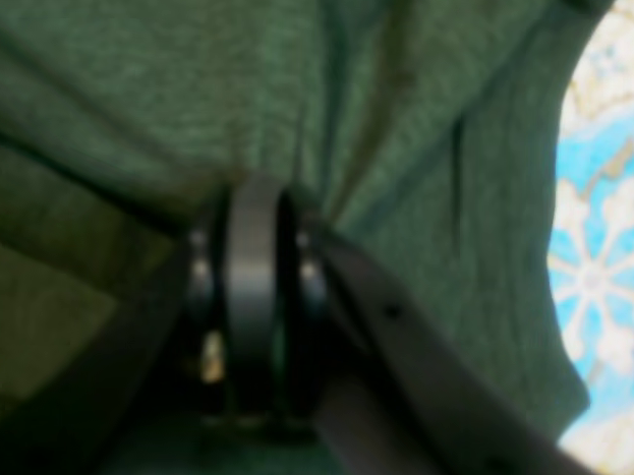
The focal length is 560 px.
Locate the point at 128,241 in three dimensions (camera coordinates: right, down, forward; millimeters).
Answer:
(-49, 1, 141)

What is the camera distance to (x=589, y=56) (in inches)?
7.29

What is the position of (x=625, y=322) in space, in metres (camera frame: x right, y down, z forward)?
(0.099, 0.028, 0.188)

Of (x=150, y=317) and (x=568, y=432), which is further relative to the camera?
(x=568, y=432)

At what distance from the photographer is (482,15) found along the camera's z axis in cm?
15.4

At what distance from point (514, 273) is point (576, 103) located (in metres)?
0.061

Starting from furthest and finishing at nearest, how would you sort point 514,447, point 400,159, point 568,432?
point 568,432, point 400,159, point 514,447

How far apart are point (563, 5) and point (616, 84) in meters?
0.032

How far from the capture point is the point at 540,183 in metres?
0.175

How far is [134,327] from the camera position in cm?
7.7

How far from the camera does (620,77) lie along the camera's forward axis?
0.614 ft

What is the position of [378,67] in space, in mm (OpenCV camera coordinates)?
(16, -45, 152)

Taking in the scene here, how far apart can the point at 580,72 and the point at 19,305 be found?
178mm

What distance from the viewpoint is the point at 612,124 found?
187 mm

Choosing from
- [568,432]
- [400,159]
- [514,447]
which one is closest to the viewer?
[514,447]

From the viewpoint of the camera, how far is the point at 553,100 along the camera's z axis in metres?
0.176

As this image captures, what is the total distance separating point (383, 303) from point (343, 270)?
10 mm

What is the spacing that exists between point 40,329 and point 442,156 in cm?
11.6

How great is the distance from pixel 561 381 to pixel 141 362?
144mm

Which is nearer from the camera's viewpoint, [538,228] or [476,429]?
[476,429]

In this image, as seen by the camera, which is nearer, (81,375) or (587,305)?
(81,375)

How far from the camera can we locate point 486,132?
6.48 inches

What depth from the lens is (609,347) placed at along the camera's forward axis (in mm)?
187
